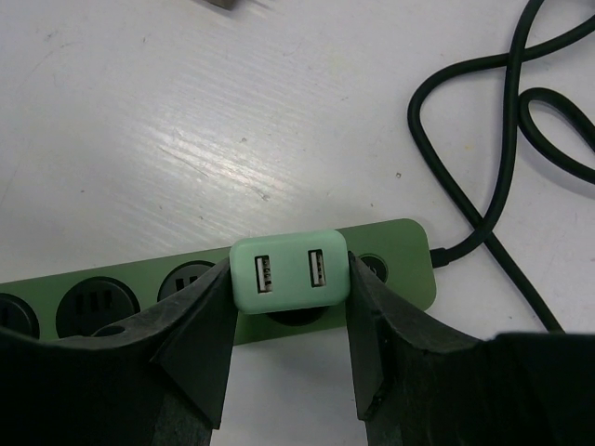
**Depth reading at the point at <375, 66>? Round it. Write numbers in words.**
eight inches

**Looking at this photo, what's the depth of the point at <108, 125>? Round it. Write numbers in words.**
seven inches

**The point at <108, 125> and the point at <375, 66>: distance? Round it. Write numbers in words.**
five inches

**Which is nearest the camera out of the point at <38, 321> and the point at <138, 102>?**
the point at <38, 321>

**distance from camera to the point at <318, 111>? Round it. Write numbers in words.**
seven inches

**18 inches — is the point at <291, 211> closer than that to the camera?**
yes

